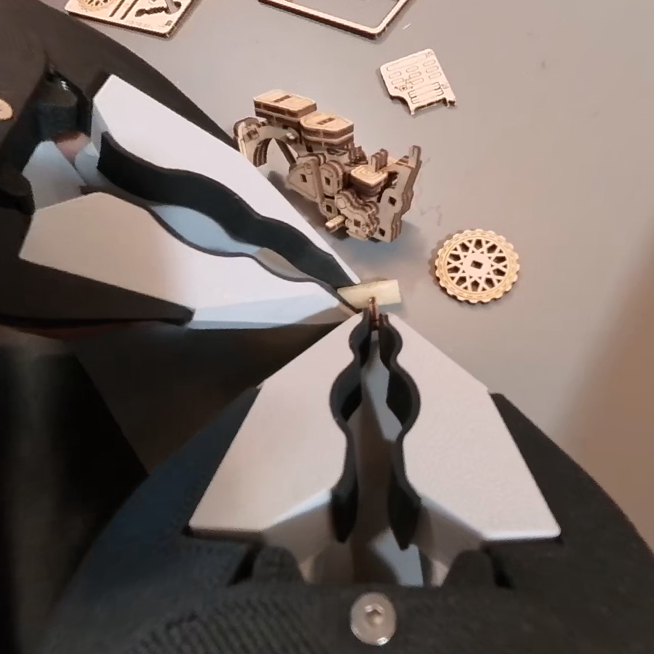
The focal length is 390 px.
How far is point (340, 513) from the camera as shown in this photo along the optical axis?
7.0cm

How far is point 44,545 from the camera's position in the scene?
15.6 centimetres

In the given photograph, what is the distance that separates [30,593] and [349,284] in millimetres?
162

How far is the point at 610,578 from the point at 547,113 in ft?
0.636

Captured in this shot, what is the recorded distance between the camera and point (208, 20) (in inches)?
10.19

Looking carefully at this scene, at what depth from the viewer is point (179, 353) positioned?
181 mm

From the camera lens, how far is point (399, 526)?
74 millimetres

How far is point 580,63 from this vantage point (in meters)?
0.178

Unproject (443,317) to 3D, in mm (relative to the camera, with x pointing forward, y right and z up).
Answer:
(154, 49, 3)

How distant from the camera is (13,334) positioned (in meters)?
0.206

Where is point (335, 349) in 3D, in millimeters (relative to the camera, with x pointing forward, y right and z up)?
(110, 4, -7)

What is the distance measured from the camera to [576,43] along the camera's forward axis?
18.3 centimetres

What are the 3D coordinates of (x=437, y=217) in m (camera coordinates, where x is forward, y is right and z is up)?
(0.171, 0.051, 0.048)

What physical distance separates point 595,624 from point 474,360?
0.104 m

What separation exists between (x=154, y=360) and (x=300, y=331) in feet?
0.219

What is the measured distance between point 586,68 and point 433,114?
0.243 feet

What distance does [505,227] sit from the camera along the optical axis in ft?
0.525
